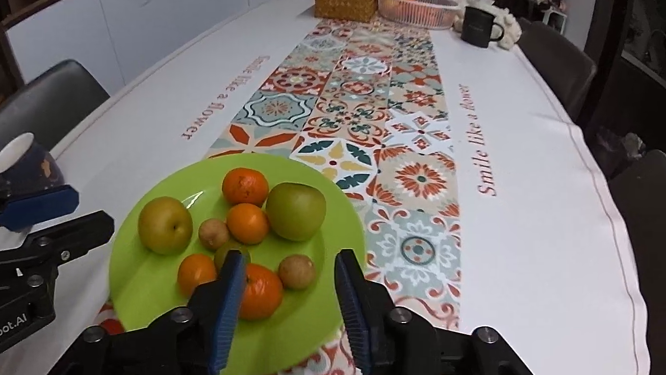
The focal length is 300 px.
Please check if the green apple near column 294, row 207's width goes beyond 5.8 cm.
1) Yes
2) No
2) No
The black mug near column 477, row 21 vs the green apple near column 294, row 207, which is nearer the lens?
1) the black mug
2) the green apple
2) the green apple
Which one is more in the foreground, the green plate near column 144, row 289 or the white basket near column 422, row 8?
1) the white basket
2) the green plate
2) the green plate
